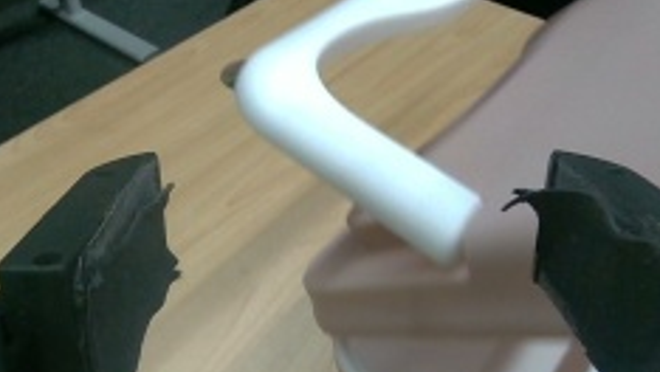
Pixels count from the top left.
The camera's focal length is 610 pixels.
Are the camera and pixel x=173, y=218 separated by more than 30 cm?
yes
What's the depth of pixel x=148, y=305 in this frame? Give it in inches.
3.7 in
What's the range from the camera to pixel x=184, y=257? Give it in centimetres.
39.1 cm
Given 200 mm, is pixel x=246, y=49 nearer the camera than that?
no
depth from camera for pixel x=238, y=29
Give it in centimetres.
59.5 cm
